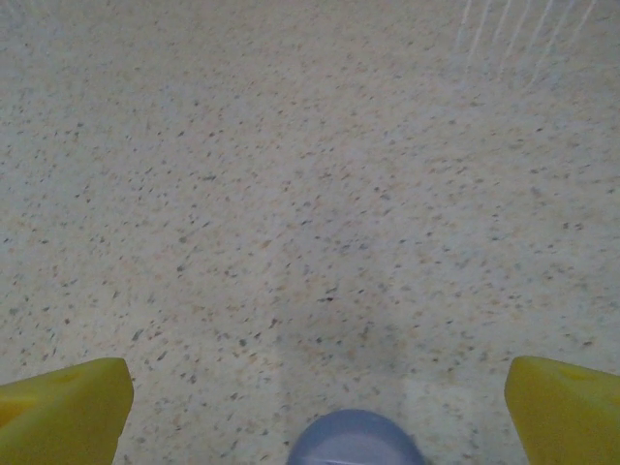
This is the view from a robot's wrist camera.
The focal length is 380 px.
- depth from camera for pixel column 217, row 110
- It's about 25.9 centimeters away.
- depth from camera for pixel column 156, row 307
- It's about 17.5 centimeters away.
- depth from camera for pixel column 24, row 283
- It's about 18.4 centimeters away.
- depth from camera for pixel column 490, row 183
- It's about 21.5 centimeters away.
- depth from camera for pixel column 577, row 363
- It's about 15.6 centimeters away.
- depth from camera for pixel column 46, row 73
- It's about 29.1 centimeters away.
